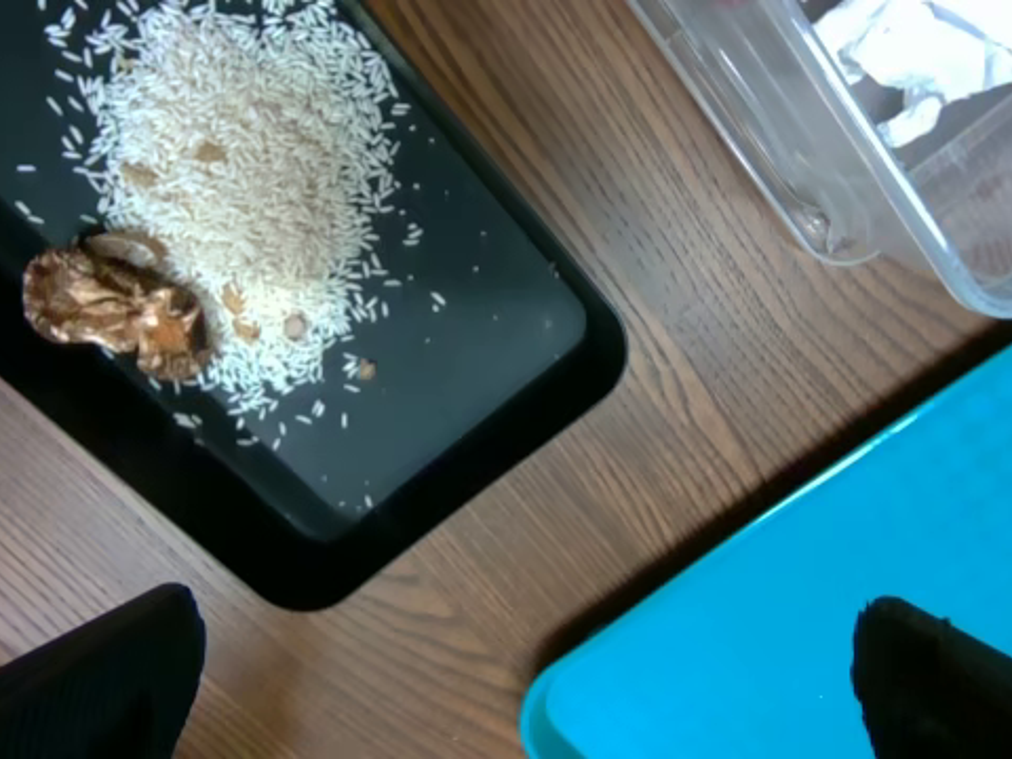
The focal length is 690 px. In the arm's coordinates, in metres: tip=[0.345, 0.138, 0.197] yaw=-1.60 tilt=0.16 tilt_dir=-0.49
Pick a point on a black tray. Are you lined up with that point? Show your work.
Black tray: pixel (498, 367)
Spot straight below the gripper: (497, 313)
Gap right in the image ≈ 0.001 m
Gap up in the image ≈ -0.024 m
Image right, in the arm's axes = (cos(yaw), sin(yaw)) = (cos(-1.60), sin(-1.60)) = (-0.029, -1.000)
Image up, in the arm's axes = (-sin(yaw), cos(yaw)) = (1.000, -0.029)
Move = gap right × image right + gap up × image up = 0.001 × (-0.029, -1.000) + (-0.024) × (1.000, -0.029) = (-0.024, 0.000) m
Goal = tip + move = (0.345, 0.138) + (-0.024, 0.000) = (0.321, 0.138) m
Length of the move = √((-0.024)² + 0.000²) = 0.024 m
Lined up (within 0.02 m)? 0.024 ≥ 0.02, so no
